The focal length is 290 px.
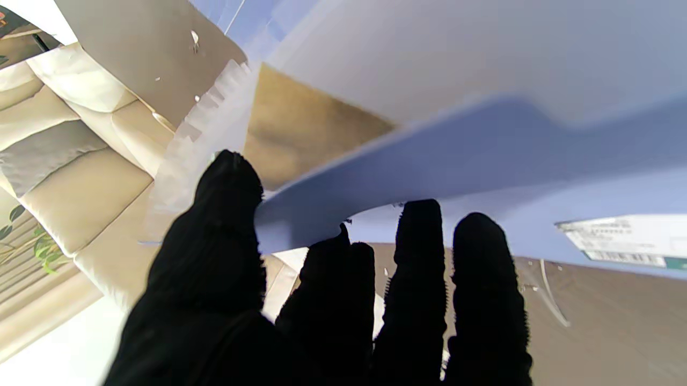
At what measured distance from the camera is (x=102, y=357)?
40.3 cm

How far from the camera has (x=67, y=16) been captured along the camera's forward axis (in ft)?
2.269

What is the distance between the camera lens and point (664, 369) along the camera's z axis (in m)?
0.210

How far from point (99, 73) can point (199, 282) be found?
103.8cm

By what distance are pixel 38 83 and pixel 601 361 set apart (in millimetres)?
1298

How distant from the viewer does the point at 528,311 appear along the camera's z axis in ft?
0.883

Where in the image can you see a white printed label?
(623, 241)

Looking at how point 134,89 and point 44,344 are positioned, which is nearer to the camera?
point 44,344

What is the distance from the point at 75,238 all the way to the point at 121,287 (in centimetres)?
16.8

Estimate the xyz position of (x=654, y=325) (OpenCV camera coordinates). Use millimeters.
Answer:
(219, 87, 195)

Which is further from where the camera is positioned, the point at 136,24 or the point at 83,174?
the point at 83,174

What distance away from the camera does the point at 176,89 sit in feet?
1.720

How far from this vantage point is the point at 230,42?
322mm

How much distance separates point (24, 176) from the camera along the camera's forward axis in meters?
0.600

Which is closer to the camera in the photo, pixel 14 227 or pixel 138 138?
pixel 14 227

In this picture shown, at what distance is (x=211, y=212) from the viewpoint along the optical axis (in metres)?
0.072

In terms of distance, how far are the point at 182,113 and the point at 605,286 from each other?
66.1cm

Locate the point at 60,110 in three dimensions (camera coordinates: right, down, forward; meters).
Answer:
(-0.703, -0.229, 0.747)
